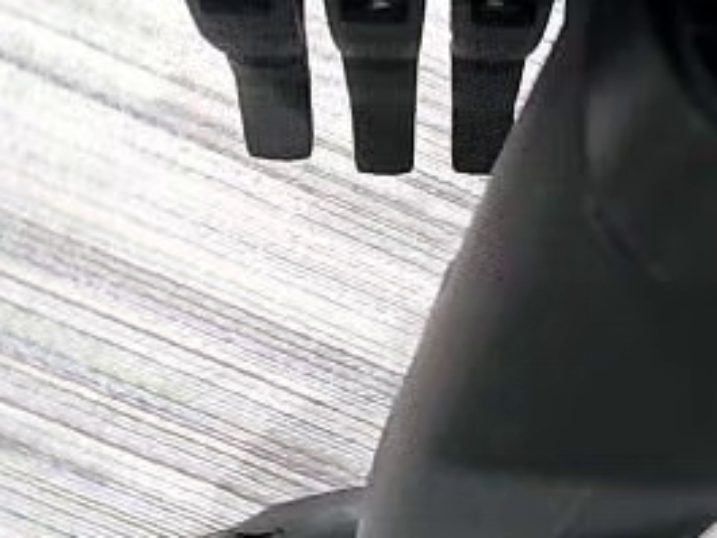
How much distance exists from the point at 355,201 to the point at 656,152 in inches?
20.64

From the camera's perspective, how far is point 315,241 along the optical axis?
572 millimetres

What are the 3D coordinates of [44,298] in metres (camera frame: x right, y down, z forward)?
(-0.199, 0.019, 0.557)

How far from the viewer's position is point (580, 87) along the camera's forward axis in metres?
0.061

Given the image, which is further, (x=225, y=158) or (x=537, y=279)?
(x=225, y=158)

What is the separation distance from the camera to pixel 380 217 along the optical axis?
576mm

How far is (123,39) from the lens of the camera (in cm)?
59.6

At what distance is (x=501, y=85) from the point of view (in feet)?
0.425

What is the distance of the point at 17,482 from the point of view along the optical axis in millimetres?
532

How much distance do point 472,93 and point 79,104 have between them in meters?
0.503

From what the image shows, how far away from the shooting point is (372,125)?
15.1 centimetres

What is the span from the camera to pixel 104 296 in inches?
21.96

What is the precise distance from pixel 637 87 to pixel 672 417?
1.26 inches

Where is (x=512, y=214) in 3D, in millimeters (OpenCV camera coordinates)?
(14, -5, 71)

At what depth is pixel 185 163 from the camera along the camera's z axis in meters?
0.579

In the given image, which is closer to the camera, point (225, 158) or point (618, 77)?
point (618, 77)

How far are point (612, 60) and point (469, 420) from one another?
43 mm

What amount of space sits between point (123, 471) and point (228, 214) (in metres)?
0.178

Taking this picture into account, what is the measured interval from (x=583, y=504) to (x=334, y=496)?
0.460 m

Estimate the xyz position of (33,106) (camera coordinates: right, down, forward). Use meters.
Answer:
(-0.215, -0.109, 0.583)

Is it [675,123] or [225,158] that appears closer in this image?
[675,123]
